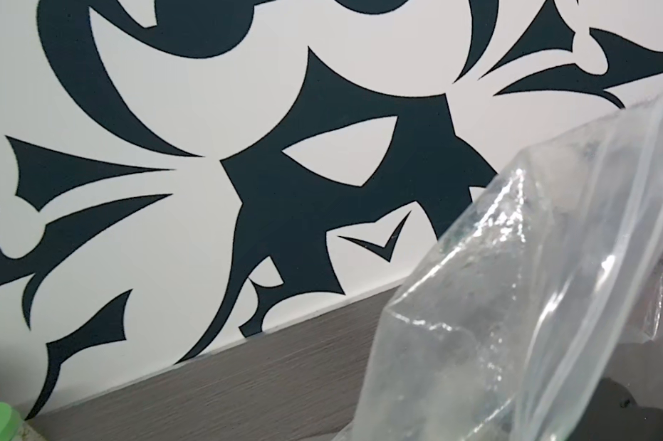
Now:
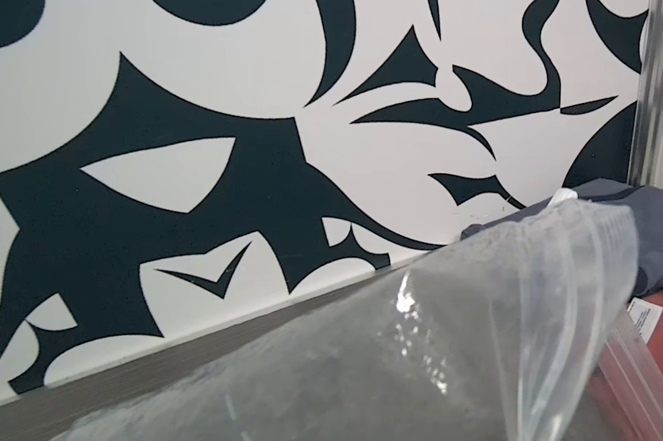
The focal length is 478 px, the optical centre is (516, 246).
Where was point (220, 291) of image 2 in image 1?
[387, 255]
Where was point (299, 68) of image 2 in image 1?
[448, 46]
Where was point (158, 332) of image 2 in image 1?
[340, 290]
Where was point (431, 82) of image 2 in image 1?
[569, 48]
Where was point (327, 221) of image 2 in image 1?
[473, 190]
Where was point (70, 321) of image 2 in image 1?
[278, 279]
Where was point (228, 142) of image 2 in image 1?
[392, 121]
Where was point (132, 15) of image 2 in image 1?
[316, 12]
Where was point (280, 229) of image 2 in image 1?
[434, 198]
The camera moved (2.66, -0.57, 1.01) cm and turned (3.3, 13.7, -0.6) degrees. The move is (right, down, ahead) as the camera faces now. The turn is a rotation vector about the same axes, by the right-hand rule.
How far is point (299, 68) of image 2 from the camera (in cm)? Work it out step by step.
Same point in image 1: (448, 46)
Lens distortion: small, but non-square pixels can throw off triangulation
Depth ~ 46.3 cm
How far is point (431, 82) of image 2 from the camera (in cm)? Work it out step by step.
Same point in image 1: (569, 48)
Lens distortion: small, but non-square pixels can throw off triangulation
Depth ~ 54.8 cm
